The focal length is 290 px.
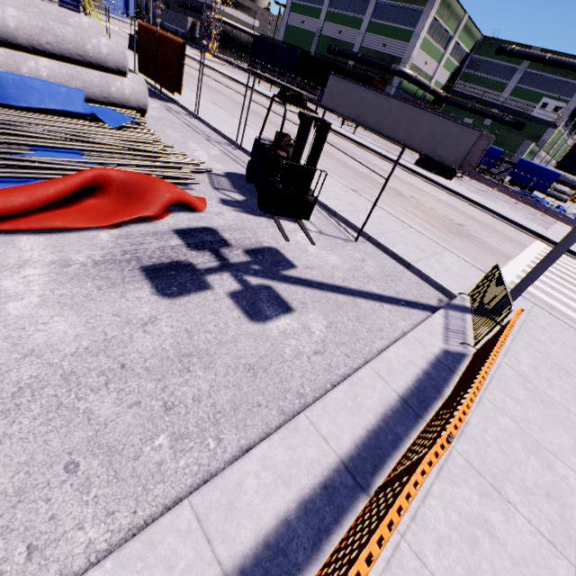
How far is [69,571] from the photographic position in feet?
5.85

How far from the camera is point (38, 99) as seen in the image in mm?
6492

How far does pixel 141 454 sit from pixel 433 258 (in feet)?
24.8

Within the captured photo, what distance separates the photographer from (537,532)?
2.76 m

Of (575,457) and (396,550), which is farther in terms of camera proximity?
(575,457)

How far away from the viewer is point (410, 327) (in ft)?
16.6

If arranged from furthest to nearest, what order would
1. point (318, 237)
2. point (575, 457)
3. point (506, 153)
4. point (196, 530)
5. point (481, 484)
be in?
point (506, 153), point (318, 237), point (575, 457), point (481, 484), point (196, 530)

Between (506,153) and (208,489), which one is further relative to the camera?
(506,153)

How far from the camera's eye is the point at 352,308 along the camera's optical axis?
16.2 ft

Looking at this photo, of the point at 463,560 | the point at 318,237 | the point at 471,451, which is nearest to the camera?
the point at 463,560

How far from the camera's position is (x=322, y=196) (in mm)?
8711

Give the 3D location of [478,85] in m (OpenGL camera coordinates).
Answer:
(28.94, 30.85, -43.78)

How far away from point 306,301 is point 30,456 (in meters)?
3.53

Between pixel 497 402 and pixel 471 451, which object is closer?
pixel 471 451

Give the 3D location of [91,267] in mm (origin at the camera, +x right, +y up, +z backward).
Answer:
(-2575, 265, -3771)

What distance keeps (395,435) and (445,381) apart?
55.5 inches

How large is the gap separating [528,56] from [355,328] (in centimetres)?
5545

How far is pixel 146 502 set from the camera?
215cm

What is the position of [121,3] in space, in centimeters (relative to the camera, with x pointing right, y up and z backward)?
(-3369, 5749, -5812)

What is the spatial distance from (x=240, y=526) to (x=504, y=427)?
3.51 meters

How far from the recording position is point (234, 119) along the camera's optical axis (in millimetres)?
13609

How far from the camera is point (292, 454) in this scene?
103 inches

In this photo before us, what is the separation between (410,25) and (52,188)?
46824mm
